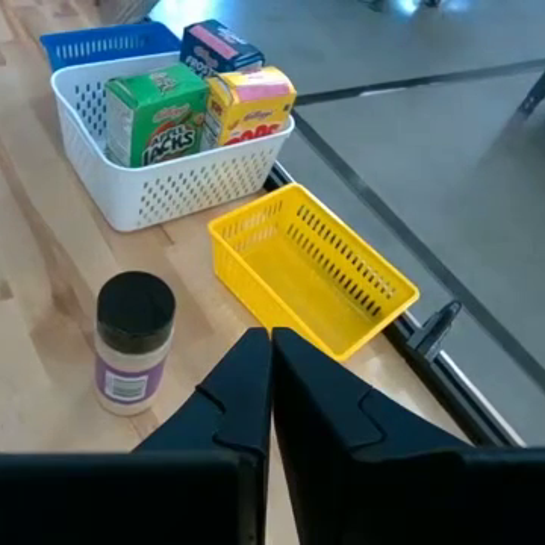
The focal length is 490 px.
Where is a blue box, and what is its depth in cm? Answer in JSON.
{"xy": [217, 52], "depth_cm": 43.4}
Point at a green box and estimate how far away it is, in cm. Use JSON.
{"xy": [156, 99], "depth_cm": 37.5}
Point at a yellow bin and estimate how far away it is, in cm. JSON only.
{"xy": [318, 286], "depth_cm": 45.4}
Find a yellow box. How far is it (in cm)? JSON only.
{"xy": [255, 93], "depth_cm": 41.3}
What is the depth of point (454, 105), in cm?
245.2
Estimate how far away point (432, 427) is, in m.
0.063
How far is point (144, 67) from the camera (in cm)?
49.6
